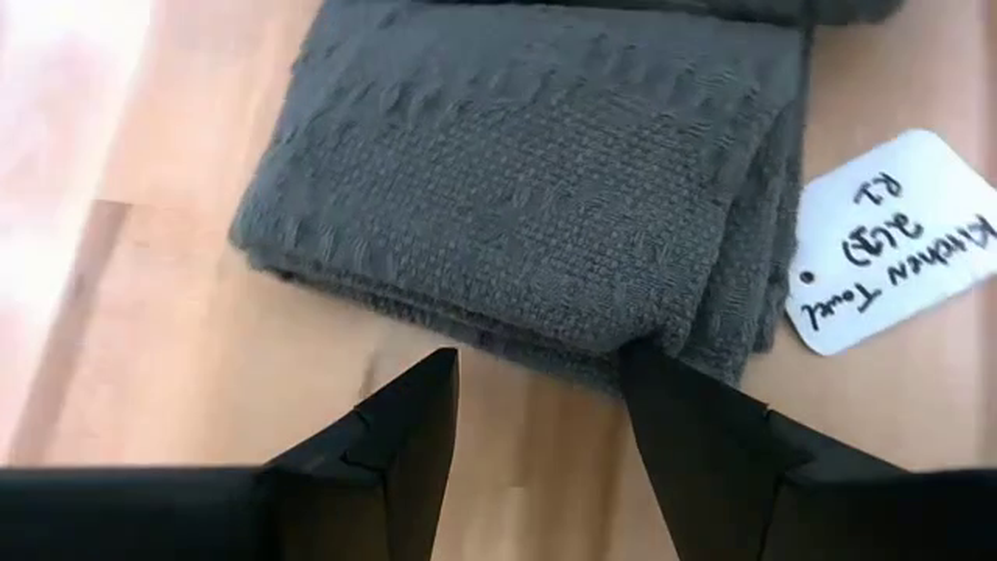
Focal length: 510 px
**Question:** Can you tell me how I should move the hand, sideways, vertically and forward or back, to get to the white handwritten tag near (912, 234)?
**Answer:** Right 8.1 cm; up 2.8 cm; forward 1.1 cm.

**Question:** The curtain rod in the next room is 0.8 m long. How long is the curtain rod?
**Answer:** 0.8 m

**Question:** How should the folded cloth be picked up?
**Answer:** Pinch the folded layers together and lift gently.

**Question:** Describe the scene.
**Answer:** A folded dark grey textured cloth lies on a wooden surface, with part of another dark grey fabric piece at the top edge. A white tag with handwriting, including the words "Kitchen Towel", sits to the right. Two black gripper fingers reach in from the bottom.

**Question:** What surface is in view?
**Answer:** It is a light brown wooden surface with visible planks.

